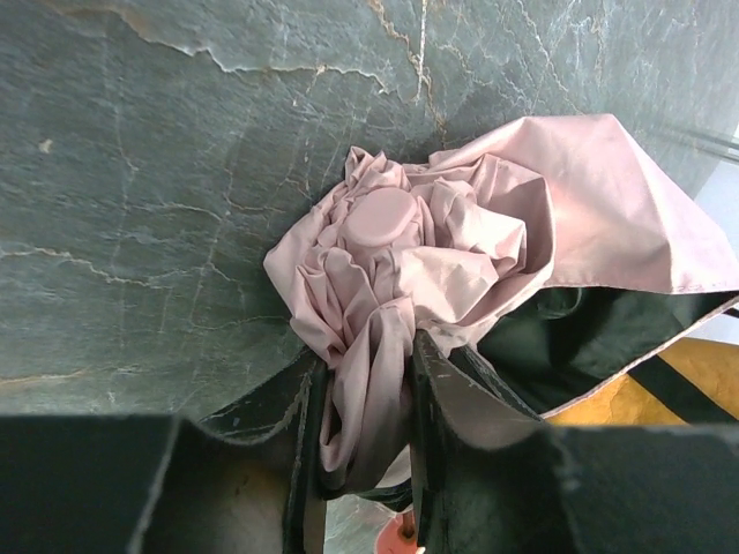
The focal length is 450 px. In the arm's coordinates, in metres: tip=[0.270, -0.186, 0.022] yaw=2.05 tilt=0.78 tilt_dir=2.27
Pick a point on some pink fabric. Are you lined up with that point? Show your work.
Pink fabric: pixel (547, 201)
Going straight down, the gripper lands at: (332, 309)
Gap right in the picture: about 0.050 m
Gap up in the picture: about 0.042 m
Picture right, in the arm's axes = (cos(yaw), sin(yaw)) = (cos(2.05), sin(2.05)) = (-0.461, 0.887)
Picture up, in the arm's axes = (-sin(yaw), cos(yaw)) = (-0.887, -0.461)
Move = gap right * picture right + gap up * picture up = 0.050 * (-0.461, 0.887) + 0.042 * (-0.887, -0.461) = (-0.060, 0.025) m
Target = tip + move = (0.270, -0.186) + (-0.060, 0.025) = (0.210, -0.161) m
Length of the move = sqrt((-0.060)^2 + 0.025^2) = 0.065 m
Lined up (within 0.02 m)? 0.065 >= 0.02, so no
